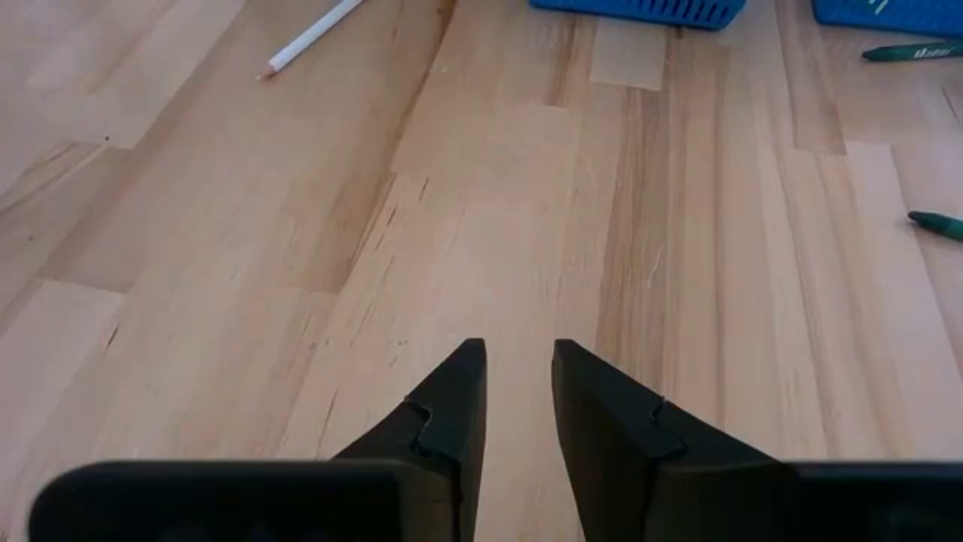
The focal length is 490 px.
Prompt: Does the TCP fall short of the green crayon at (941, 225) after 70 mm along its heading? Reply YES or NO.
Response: YES

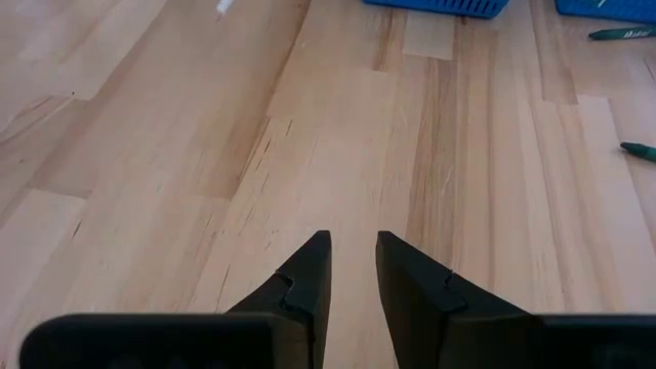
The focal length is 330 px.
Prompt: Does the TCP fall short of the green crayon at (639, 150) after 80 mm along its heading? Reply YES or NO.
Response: YES

